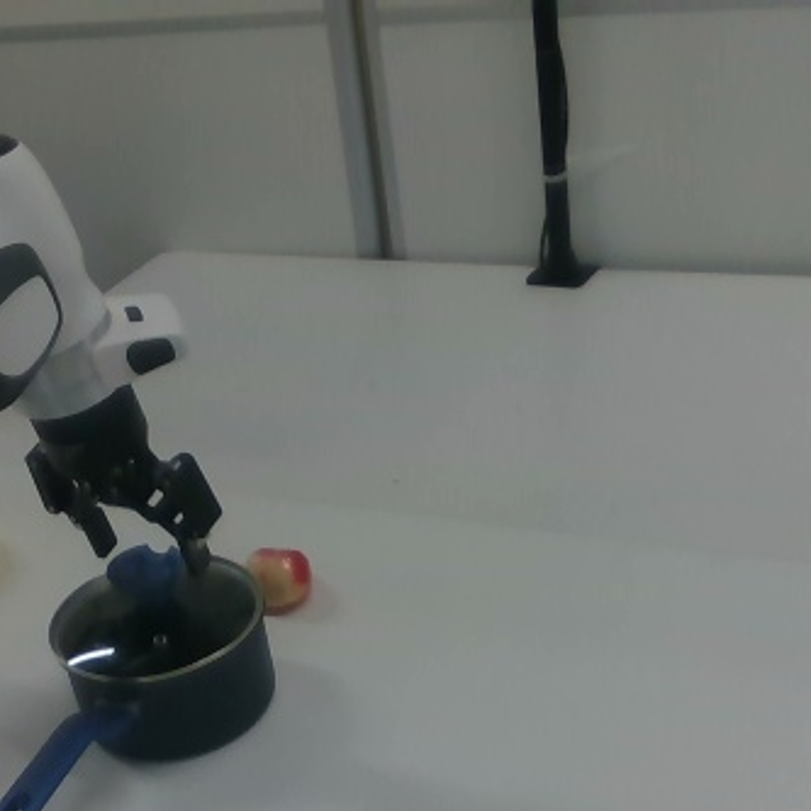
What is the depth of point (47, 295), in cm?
90.9
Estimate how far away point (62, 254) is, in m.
0.937
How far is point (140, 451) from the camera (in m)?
1.044
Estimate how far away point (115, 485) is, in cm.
105.8
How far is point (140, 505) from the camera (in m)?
1.063
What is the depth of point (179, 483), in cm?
103.7
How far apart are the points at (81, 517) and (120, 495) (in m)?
0.073
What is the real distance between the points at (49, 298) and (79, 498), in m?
0.215
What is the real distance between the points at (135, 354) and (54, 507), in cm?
18.7
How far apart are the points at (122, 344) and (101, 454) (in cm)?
8.3
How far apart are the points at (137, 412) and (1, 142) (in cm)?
21.2
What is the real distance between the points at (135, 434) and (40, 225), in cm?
17.3
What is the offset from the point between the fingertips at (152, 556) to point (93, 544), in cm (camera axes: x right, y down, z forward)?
-4.6, -1.0, 0.6
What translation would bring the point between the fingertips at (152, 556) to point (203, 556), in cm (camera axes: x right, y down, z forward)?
4.3, 0.1, -4.0
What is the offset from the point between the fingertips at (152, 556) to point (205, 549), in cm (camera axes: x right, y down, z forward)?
4.5, -0.5, -3.9
